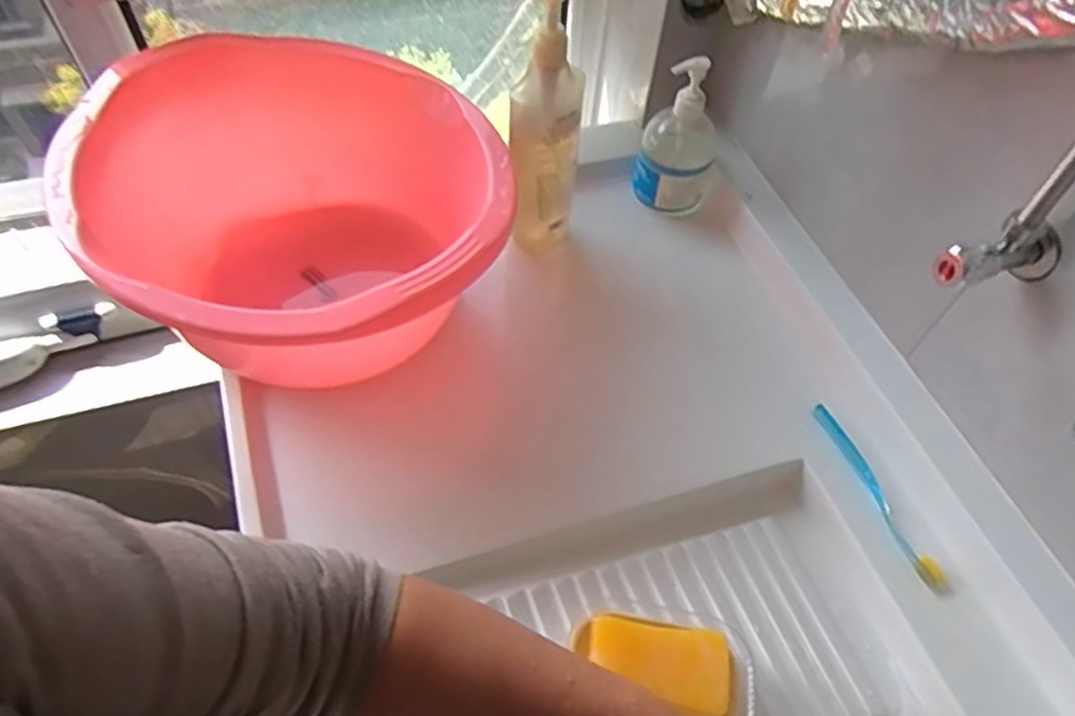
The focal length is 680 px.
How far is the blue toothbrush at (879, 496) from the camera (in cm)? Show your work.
Edge pixels: (815, 406), (944, 593)
Actual span across the view ≈ 21.0 cm
Span in the image = sqrt((944 - 815)^2 + (593 - 406)^2) = 227 px
Distance from the camera = focal length * actual span / span in the image = 680 * 21.0 / 227 = 62.9 cm
